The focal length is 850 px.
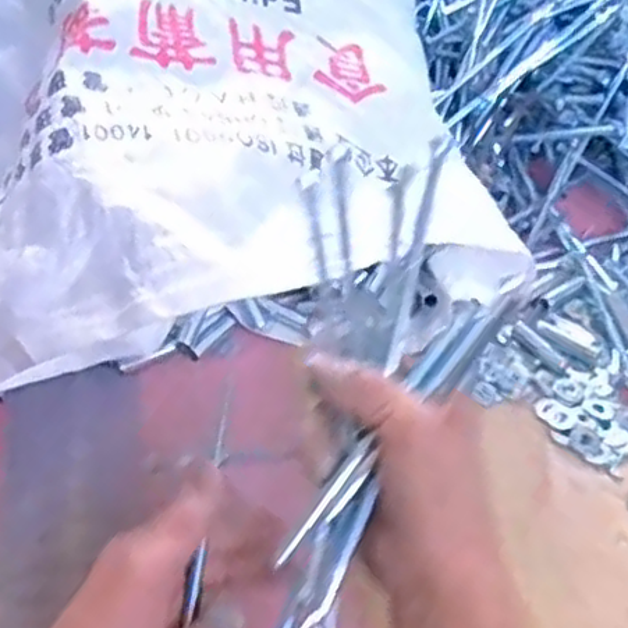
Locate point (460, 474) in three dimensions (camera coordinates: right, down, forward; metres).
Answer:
(0.059, 0.064, 0.358)

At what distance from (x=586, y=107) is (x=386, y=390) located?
456 millimetres

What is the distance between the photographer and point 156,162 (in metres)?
0.490

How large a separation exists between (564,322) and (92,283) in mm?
342

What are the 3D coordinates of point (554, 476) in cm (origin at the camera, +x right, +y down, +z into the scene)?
(14.4, 9.7, 53.5)

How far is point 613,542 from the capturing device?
50.5cm

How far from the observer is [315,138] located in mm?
578

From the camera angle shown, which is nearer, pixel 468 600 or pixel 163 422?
pixel 468 600

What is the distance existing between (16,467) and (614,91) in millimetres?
553

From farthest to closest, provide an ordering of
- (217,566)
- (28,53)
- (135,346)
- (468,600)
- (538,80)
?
(538,80) > (28,53) > (135,346) > (217,566) > (468,600)

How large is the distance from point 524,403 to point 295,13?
0.337 meters

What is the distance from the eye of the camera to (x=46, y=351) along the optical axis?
1.450 ft

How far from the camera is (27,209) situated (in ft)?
1.569

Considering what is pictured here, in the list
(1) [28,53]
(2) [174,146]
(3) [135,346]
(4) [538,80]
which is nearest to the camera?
(2) [174,146]

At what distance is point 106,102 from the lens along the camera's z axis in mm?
516

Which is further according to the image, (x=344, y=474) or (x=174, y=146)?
(x=174, y=146)

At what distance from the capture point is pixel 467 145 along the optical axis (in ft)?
2.409

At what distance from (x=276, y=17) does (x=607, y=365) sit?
0.347 meters

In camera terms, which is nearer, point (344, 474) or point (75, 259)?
point (344, 474)

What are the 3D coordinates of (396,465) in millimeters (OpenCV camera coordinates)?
(33, 62, 360)

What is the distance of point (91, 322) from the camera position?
440mm

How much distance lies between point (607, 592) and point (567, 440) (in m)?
0.101

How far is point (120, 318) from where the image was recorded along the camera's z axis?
0.439 meters
